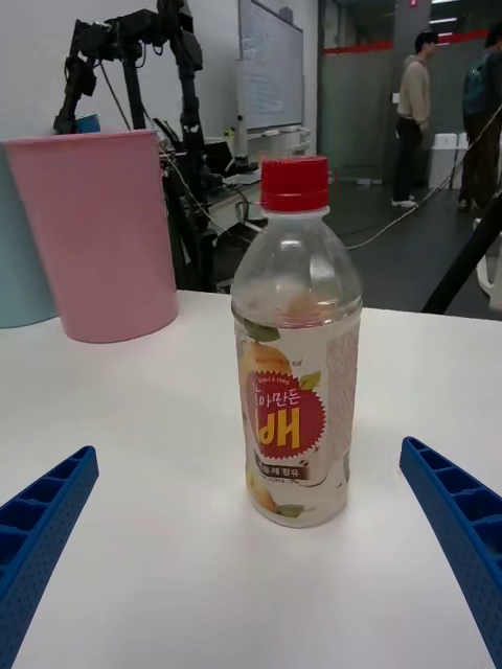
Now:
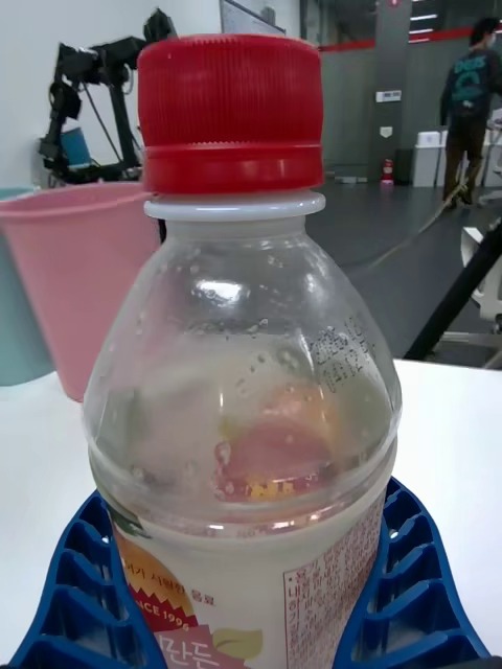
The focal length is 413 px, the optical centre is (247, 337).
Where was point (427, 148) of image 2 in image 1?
[443, 150]
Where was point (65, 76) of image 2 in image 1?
[81, 52]
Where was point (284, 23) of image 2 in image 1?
[302, 22]
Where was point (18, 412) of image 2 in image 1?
[19, 348]
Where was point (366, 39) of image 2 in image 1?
[383, 40]
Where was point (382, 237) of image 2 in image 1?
[394, 236]
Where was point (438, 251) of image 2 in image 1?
[451, 250]
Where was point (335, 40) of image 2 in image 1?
[352, 42]
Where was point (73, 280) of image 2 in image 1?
[75, 210]
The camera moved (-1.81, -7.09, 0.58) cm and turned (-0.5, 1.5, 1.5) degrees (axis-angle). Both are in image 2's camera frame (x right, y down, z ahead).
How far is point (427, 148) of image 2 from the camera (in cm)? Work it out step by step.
Match in image 1: (443, 150)
Lens distortion: small
With the camera's turn undone = (443, 150) rotated by (0.5, -1.5, -1.5) degrees = (426, 143)
Disparity in y = 143 - 148 = -5 px, too small to triangulate
Depth ≈ 530.7 cm
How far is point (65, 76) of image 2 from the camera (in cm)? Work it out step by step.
Match in image 1: (81, 52)
Lens distortion: too large to triangulate
Depth ≈ 95.1 cm
